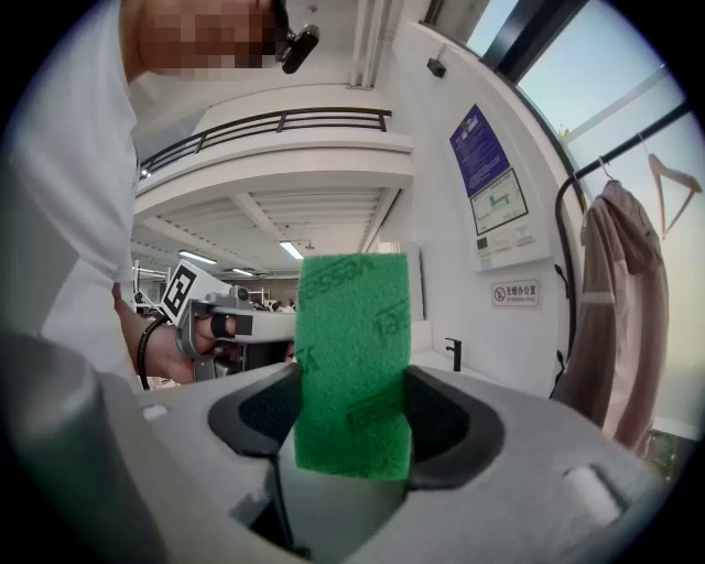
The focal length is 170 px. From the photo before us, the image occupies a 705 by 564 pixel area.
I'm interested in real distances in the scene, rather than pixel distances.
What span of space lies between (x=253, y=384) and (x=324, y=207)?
2.807 meters

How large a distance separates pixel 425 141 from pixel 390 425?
1767mm

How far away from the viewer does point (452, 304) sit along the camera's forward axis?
1.039 meters

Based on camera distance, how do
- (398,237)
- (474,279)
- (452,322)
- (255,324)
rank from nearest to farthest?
(255,324) → (474,279) → (452,322) → (398,237)

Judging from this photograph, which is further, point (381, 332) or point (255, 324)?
point (255, 324)

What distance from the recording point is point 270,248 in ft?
12.757

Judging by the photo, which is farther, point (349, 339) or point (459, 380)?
point (349, 339)

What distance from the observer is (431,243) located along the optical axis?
4.209 feet

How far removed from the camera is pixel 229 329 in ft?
0.444

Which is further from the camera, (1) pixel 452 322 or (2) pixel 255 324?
(1) pixel 452 322

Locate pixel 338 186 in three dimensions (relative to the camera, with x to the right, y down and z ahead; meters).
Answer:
(-0.222, -1.277, 2.056)

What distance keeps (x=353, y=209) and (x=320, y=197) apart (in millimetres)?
627

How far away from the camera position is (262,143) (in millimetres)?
1264

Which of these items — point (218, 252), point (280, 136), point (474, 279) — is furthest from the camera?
point (218, 252)

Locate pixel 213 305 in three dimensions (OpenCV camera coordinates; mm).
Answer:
(-146, 25, 140)

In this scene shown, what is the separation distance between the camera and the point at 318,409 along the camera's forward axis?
81 millimetres

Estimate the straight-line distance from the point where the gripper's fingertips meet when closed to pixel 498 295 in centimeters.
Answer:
90.4

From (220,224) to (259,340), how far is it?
11.499ft

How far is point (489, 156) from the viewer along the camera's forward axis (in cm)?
55.4

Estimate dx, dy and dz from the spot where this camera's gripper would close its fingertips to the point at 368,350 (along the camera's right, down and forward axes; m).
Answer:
(0.014, -0.015, -0.019)

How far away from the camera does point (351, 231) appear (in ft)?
11.570

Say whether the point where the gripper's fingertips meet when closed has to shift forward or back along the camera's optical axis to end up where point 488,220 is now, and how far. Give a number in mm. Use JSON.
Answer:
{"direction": "forward", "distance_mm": 548}

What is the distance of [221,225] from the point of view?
2526mm

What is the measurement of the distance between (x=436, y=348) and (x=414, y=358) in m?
0.210

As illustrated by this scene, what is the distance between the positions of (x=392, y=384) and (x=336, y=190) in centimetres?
242.7

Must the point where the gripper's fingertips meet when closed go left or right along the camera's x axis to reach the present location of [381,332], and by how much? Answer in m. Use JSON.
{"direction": "right", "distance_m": 0.022}

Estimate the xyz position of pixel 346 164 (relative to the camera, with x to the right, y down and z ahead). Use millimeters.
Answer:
(-85, -1130, 1414)
